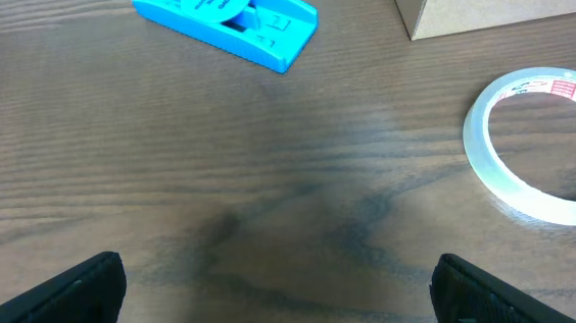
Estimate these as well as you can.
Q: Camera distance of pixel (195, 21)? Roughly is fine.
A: 0.23 meters
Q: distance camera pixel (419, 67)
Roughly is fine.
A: 0.22 meters
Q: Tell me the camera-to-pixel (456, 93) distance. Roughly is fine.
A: 0.21 meters
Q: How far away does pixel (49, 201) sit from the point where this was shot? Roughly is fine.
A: 0.21 meters
